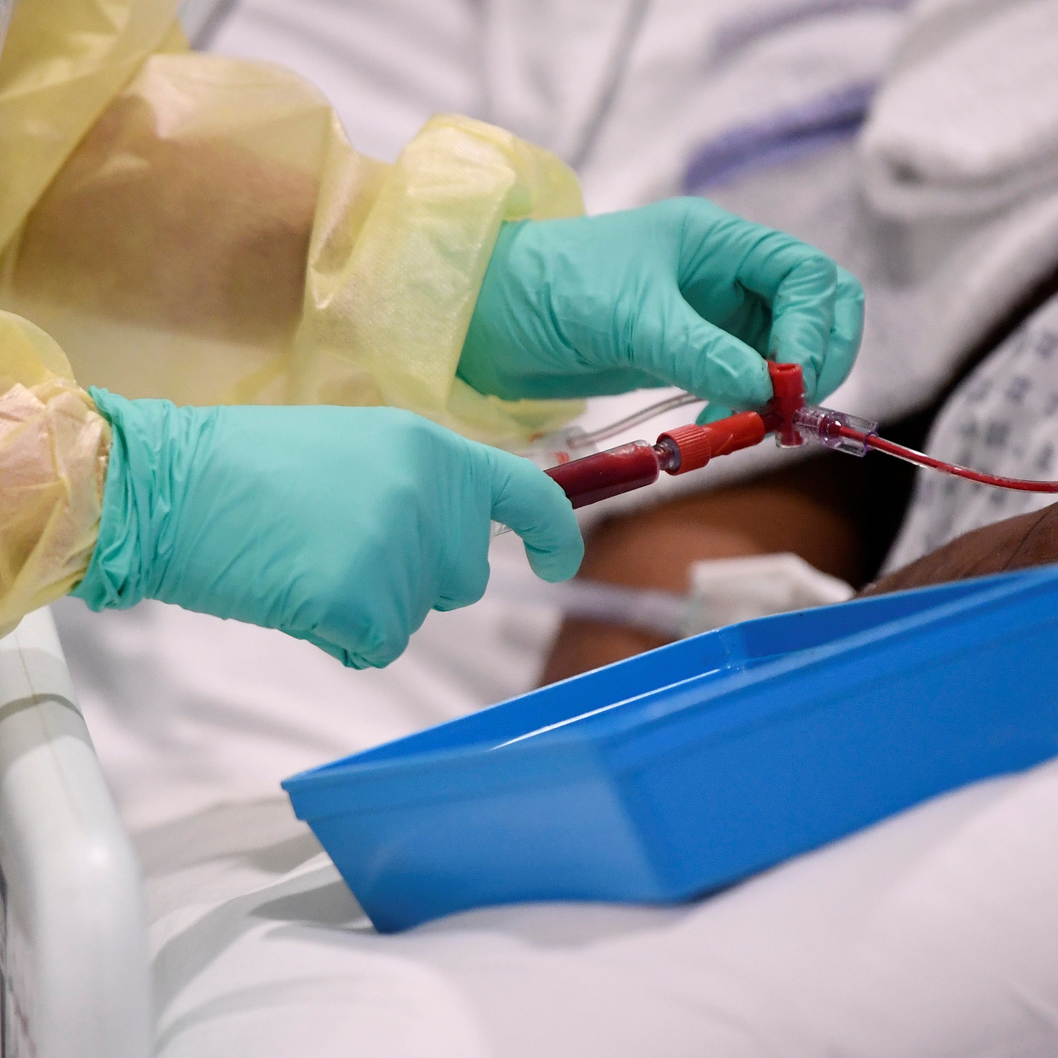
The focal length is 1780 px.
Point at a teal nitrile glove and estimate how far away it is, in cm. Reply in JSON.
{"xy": [310, 518], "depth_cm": 57.5}
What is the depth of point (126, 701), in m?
0.850
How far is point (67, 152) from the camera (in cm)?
70.2
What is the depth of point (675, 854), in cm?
47.9
